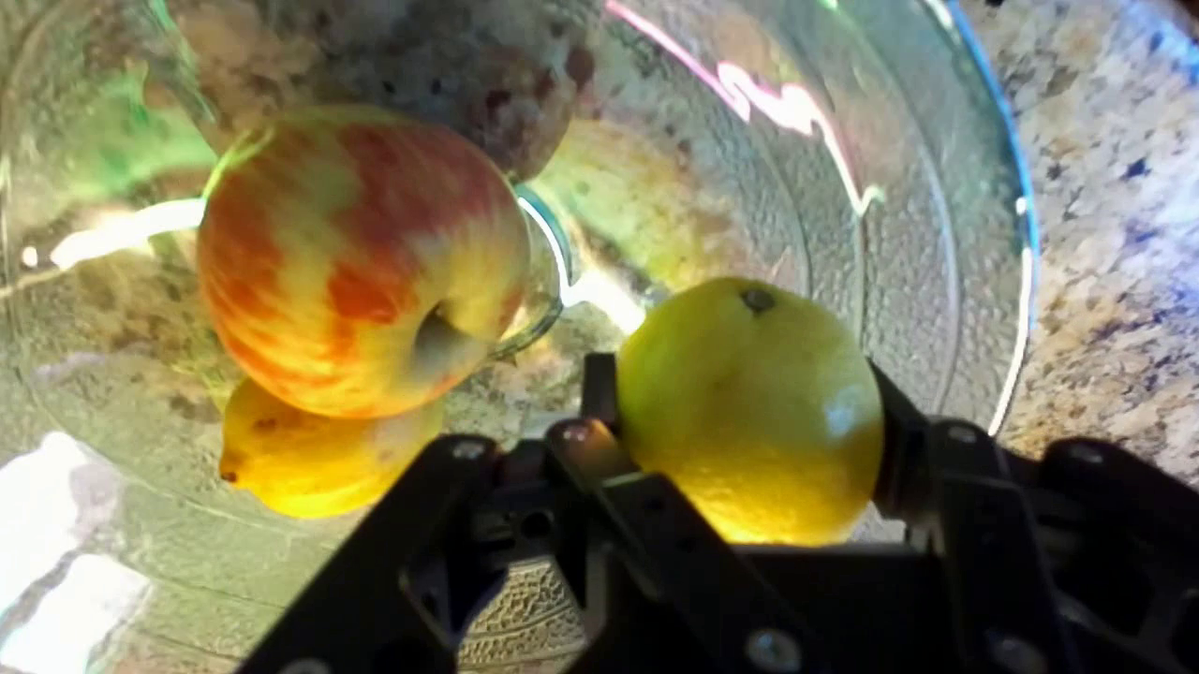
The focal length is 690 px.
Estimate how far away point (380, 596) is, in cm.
8.4
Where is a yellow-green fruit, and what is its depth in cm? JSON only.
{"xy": [747, 389], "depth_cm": 12.7}
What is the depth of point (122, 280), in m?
0.23
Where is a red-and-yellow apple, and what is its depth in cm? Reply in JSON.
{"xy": [363, 237], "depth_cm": 14.7}
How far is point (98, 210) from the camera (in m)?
0.22
